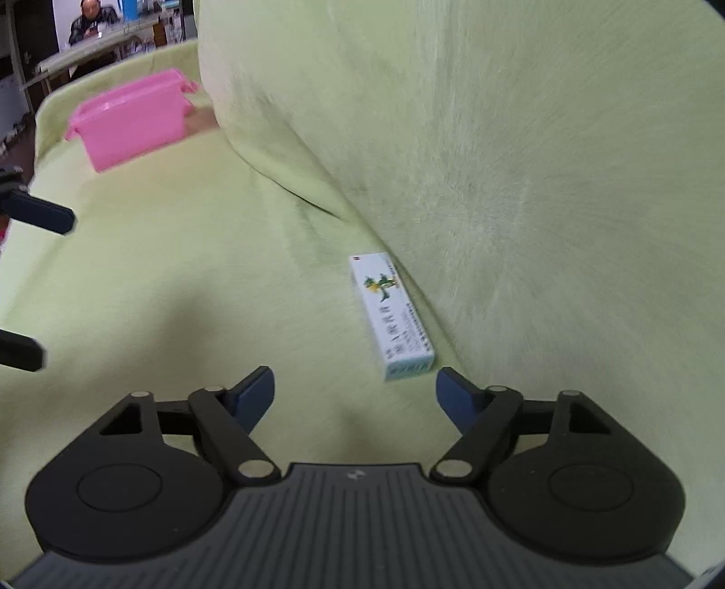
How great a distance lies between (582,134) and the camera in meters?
0.09

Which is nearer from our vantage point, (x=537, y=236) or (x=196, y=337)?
(x=537, y=236)

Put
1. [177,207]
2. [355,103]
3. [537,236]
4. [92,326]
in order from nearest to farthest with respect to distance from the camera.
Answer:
[537,236] < [355,103] < [92,326] < [177,207]

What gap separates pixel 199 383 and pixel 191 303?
0.09 meters

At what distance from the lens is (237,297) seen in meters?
0.31

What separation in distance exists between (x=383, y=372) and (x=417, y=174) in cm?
14.6

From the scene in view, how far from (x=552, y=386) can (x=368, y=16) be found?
25.6cm

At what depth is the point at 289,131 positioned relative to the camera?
332 mm

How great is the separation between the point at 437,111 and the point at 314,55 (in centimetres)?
15.6

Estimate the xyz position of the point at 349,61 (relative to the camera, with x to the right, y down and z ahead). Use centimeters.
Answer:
(-0.3, -17.0, 21.0)

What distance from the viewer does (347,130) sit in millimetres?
240

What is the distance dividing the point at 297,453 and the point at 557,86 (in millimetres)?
260

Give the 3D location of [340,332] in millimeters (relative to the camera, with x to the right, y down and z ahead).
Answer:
(-11, 36, 290)

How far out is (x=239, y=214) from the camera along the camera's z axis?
387mm

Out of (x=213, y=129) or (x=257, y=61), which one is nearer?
(x=257, y=61)

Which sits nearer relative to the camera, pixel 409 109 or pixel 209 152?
pixel 409 109

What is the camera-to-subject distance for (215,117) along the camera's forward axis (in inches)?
21.04

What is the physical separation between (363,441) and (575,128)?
0.23 metres

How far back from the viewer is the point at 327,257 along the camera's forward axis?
0.35 m

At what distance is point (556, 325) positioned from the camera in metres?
0.14

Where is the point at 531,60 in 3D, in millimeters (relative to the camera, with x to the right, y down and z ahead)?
(71, -92, 98)

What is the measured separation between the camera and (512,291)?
0.514 ft

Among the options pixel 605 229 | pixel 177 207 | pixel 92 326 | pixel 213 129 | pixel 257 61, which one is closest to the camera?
pixel 605 229
